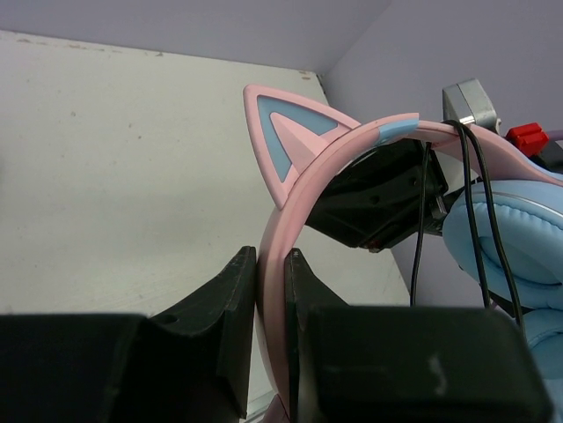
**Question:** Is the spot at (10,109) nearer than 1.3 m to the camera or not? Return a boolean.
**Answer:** True

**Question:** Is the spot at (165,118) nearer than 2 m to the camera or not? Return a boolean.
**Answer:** True

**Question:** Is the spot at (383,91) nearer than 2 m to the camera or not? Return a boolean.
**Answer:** True

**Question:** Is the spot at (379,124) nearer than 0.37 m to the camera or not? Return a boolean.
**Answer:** True

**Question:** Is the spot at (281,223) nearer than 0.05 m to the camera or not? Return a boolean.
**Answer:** False

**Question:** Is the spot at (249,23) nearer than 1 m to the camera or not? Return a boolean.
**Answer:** True

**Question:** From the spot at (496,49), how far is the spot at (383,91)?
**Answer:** 0.266 m

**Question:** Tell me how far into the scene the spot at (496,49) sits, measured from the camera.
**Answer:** 0.667 m

